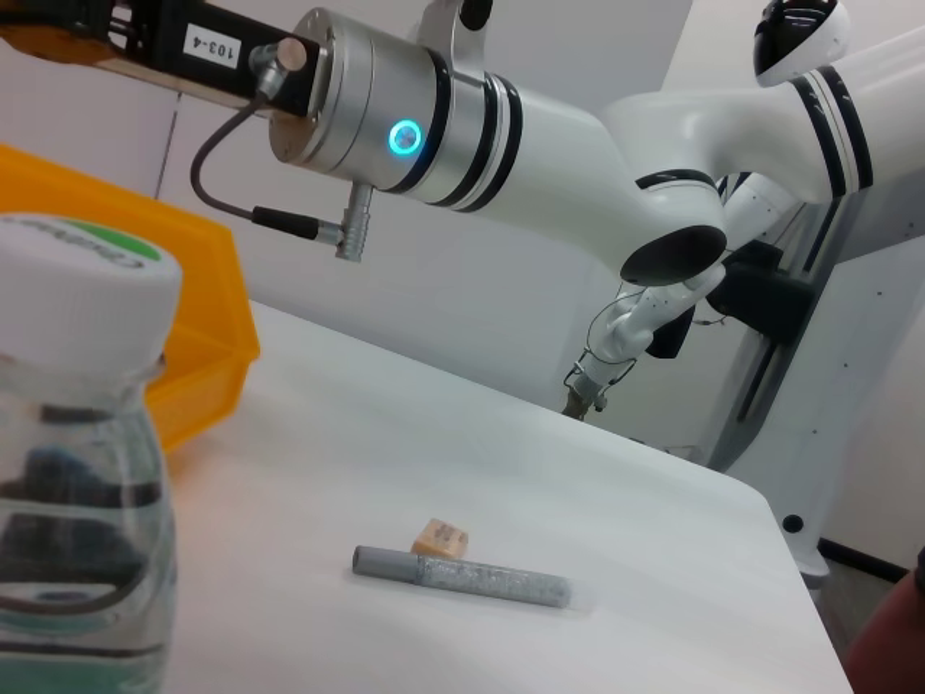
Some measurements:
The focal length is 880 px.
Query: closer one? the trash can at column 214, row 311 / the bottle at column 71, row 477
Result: bottle
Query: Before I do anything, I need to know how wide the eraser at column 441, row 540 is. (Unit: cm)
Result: 2.7
